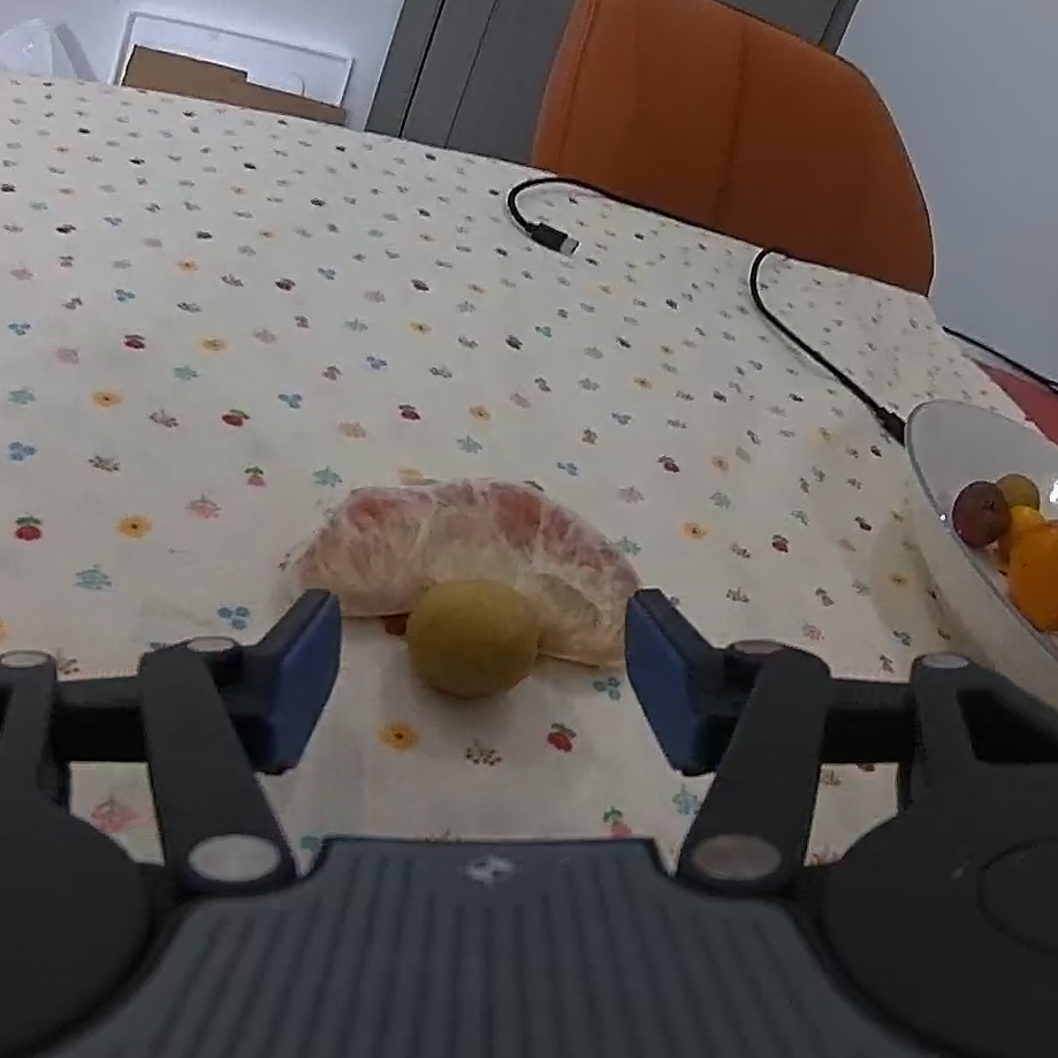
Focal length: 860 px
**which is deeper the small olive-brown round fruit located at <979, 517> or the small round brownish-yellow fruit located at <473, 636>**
small olive-brown round fruit

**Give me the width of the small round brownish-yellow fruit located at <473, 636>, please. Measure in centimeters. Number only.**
2.8

